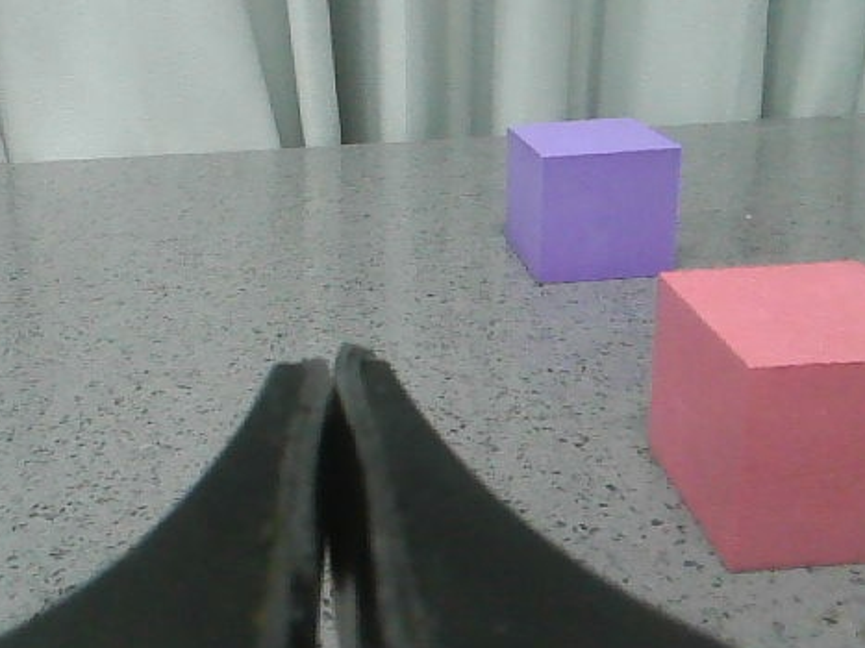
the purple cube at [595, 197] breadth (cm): 8.1
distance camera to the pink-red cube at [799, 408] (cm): 21.7
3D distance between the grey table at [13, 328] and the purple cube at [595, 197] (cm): 25.9
